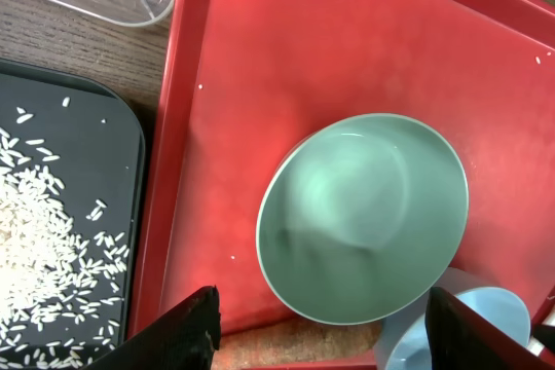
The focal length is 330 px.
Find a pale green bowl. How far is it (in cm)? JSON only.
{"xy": [364, 211], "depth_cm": 22.2}
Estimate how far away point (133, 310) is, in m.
0.196
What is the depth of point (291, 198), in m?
0.204
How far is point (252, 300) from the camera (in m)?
0.221
